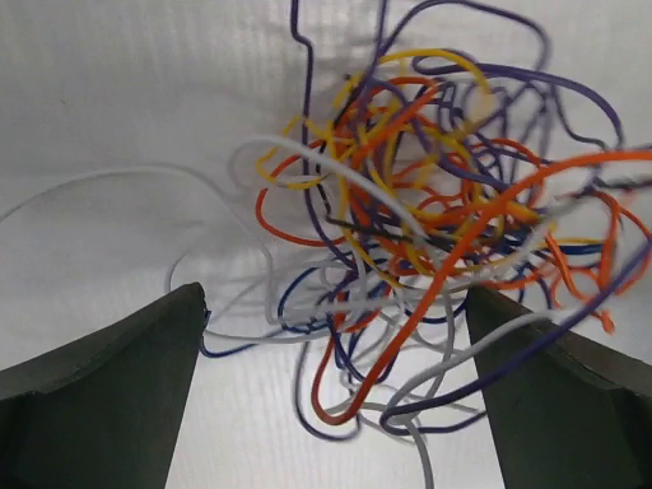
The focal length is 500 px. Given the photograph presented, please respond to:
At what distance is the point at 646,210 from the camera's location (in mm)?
210

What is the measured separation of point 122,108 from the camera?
14.1 cm

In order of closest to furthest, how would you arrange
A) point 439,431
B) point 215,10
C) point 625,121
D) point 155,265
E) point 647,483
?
point 647,483
point 215,10
point 155,265
point 625,121
point 439,431

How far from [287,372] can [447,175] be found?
96mm

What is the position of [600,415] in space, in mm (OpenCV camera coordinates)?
(41, 25, 73)

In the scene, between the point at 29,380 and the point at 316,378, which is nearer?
the point at 29,380

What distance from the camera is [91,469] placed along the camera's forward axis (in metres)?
0.084

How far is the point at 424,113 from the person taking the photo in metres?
0.162

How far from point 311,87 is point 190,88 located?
0.117 ft

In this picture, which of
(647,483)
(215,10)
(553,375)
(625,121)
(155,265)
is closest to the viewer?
(647,483)

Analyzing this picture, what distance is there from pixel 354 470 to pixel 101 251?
15.0 centimetres

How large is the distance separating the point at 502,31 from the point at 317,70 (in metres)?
0.063

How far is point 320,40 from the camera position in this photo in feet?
0.481

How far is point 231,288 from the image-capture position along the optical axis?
174mm

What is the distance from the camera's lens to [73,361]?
0.089 meters

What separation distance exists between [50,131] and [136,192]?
0.092 feet

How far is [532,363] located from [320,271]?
0.303ft

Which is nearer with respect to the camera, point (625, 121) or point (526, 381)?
point (526, 381)

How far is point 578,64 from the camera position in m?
0.172

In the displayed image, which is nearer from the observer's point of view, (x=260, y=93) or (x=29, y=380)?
(x=29, y=380)

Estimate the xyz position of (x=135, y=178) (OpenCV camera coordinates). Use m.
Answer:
(-0.057, -0.020, 0.150)

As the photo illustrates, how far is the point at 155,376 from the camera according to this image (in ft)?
0.368

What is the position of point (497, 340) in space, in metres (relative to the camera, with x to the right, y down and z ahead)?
(0.042, 0.023, 0.121)
